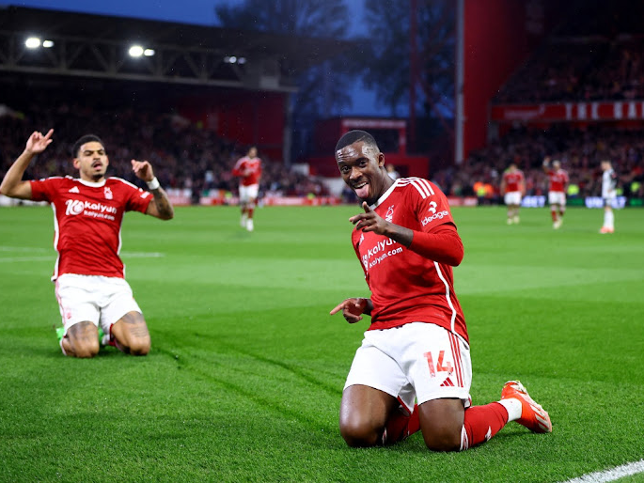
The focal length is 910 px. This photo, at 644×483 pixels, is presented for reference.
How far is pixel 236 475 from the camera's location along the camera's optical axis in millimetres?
4377

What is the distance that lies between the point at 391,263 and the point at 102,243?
395 centimetres

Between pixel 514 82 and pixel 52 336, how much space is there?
5672 centimetres

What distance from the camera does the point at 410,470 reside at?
14.7 ft

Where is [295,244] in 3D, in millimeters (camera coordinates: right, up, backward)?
(-603, -75, -20924)

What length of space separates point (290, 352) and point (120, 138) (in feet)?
163

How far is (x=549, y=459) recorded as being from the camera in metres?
4.62

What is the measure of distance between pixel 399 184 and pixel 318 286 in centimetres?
772

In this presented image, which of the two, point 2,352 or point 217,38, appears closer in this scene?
point 2,352

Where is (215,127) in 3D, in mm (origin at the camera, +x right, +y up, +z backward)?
(-7190, 7731, -61870)

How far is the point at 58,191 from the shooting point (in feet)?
27.4

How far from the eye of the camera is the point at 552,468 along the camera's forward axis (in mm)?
4445

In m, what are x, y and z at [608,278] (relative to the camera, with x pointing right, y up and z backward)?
(4.28, -0.55, -13.61)

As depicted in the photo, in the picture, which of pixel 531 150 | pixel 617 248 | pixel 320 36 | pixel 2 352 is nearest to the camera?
pixel 2 352

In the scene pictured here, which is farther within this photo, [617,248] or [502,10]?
[502,10]

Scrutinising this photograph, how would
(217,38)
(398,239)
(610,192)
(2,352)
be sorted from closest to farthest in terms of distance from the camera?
(398,239) < (2,352) < (610,192) < (217,38)

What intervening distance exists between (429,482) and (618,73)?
59.5m

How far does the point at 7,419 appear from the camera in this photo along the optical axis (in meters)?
5.48

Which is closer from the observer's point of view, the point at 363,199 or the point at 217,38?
the point at 363,199

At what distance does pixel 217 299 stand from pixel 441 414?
6.99m

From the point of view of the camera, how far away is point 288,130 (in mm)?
61102

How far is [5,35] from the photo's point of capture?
154ft

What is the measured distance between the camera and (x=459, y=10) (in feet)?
194
